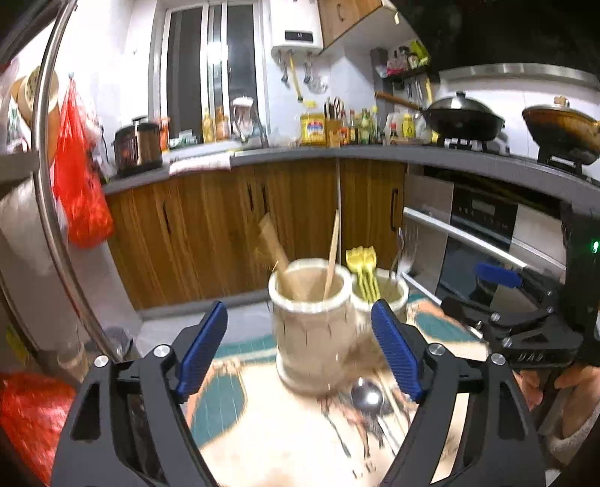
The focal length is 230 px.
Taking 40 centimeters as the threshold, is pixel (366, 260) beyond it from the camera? no
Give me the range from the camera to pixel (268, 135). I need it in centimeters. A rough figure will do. It's roughly 137 centimeters from the lens.
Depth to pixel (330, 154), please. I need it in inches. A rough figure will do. Its depth is about 40 inches.
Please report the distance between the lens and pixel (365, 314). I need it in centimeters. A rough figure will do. Depth: 24 centimeters.
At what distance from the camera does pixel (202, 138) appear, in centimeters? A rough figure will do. That's 136 centimeters.
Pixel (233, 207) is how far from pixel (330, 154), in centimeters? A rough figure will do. Around 51 centimeters.
